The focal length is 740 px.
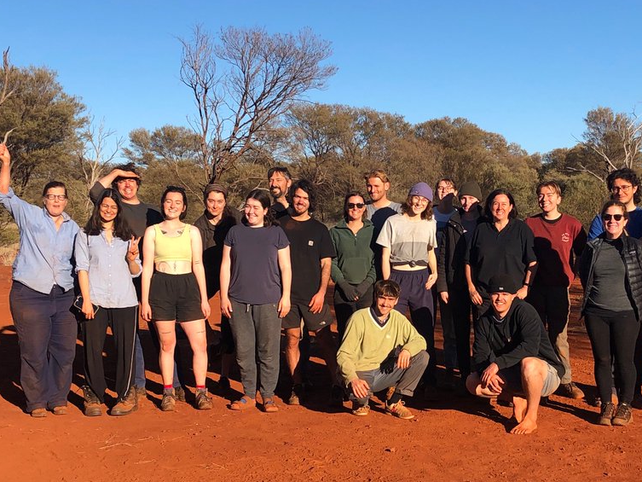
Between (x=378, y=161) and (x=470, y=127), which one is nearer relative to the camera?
(x=378, y=161)

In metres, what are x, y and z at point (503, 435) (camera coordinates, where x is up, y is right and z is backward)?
(-1.46, 1.37, -5.39)

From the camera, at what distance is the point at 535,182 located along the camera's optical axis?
29704 mm

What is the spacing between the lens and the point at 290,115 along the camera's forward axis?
33270 mm

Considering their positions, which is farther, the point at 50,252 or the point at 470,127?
the point at 470,127

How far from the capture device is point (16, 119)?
30716 millimetres

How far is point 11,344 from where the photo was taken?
891cm

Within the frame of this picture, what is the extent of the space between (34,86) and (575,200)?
22.6 m

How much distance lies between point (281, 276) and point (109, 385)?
2282mm

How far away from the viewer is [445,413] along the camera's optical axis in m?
6.03

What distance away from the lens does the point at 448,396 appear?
258 inches

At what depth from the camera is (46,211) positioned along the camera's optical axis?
240 inches

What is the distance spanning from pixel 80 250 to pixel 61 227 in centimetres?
25

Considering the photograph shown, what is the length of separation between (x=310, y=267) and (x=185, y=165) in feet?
92.2

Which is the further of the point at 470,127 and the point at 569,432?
the point at 470,127

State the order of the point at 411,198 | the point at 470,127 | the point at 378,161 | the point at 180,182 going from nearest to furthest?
the point at 411,198
the point at 180,182
the point at 378,161
the point at 470,127

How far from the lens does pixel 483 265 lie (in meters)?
5.99

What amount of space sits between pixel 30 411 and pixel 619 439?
184 inches

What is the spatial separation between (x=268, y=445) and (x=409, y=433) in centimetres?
107

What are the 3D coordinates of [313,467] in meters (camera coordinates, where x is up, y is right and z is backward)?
(-1.51, -0.05, -4.87)

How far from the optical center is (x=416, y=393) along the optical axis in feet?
21.8

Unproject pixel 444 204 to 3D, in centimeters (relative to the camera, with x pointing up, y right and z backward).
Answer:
(37, 124, -735)

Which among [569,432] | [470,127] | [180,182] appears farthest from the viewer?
[470,127]
